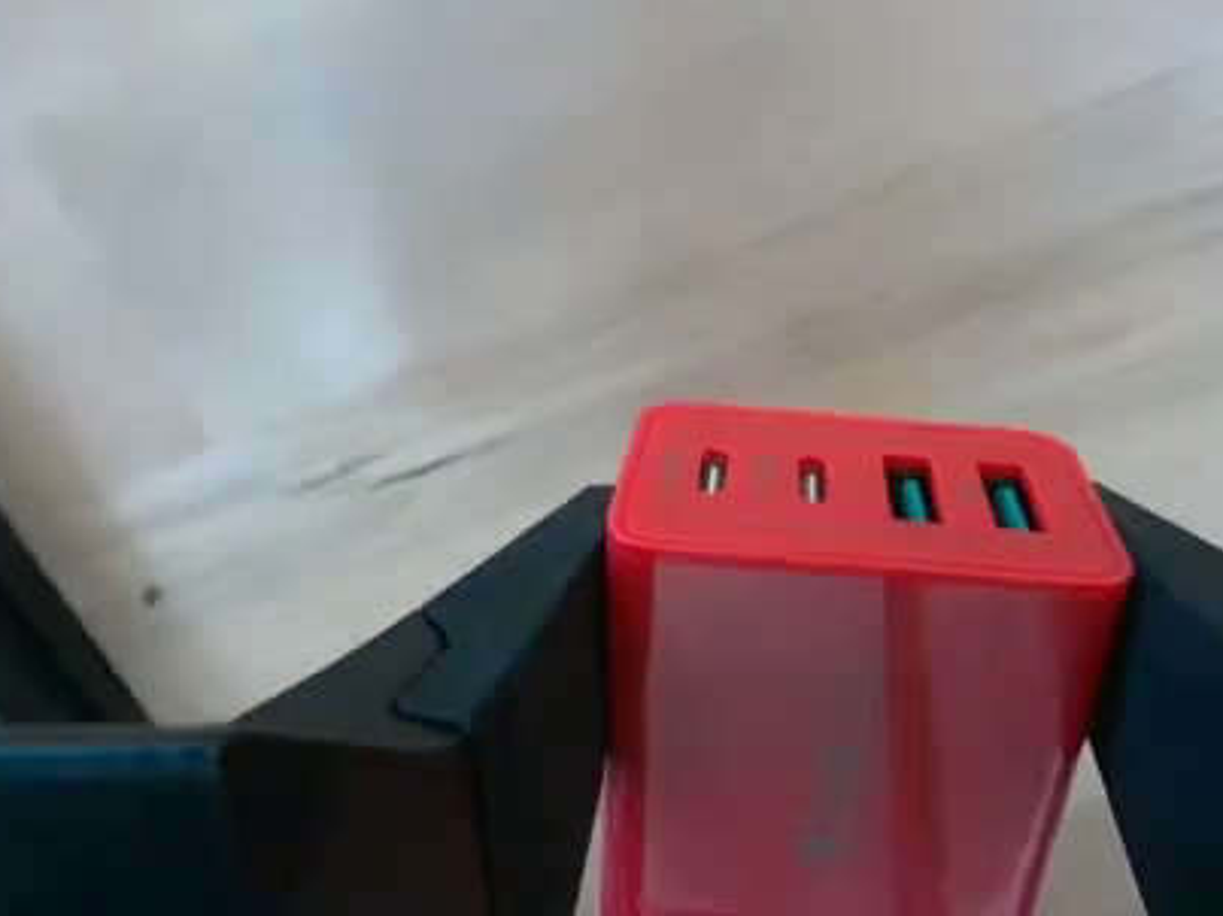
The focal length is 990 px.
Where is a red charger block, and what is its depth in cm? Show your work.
Location: (869, 565)
Opposite edges: (610, 659), (1101, 664)
Apparent size = √((1101 - 610)² + (664 - 659)²) = 491 px
Actual size ≈ 4.2 cm
Depth = focal length · actual size / apparent size = 990 · 4.2 / 491 = 8.5 cm
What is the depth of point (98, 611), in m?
0.149
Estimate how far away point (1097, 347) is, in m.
0.144
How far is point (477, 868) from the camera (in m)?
0.065
